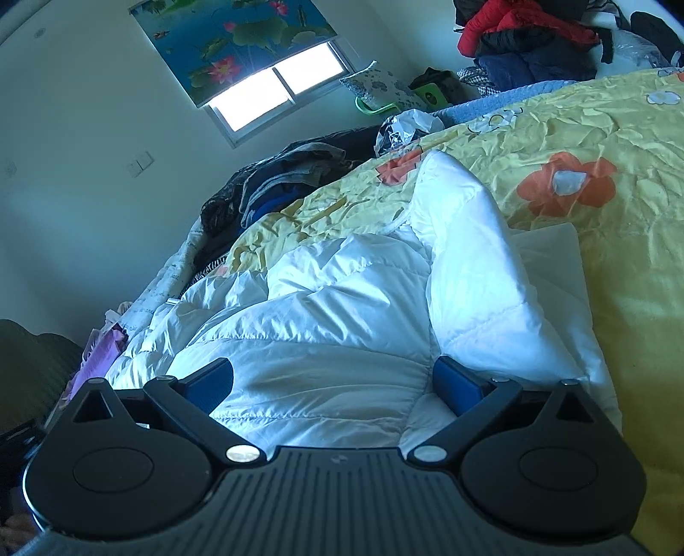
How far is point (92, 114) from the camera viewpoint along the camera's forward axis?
1437mm

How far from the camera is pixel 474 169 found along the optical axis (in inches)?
12.28

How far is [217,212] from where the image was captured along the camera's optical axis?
0.974 m

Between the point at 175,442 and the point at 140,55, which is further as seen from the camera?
the point at 140,55

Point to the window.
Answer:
(273, 94)

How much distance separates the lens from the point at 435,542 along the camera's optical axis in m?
0.035

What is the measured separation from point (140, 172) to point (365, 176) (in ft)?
6.090

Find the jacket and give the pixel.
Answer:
[342,308]

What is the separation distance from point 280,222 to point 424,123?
0.404 metres

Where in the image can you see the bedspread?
(619, 213)

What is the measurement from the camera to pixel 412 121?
66.9 cm

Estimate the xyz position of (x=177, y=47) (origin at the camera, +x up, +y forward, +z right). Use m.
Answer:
(1.681, 1.535, -1.127)

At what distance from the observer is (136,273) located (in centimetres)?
183.0

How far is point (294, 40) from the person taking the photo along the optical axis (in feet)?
6.021

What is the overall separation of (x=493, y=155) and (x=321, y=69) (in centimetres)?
226.6

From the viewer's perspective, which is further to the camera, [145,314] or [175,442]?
[145,314]

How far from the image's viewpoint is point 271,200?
0.703m

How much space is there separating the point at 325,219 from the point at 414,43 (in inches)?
98.90

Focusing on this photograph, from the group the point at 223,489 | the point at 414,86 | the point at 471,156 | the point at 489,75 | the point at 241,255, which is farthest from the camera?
the point at 414,86

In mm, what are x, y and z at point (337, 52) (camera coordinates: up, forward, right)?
(1824, 1982, -5)
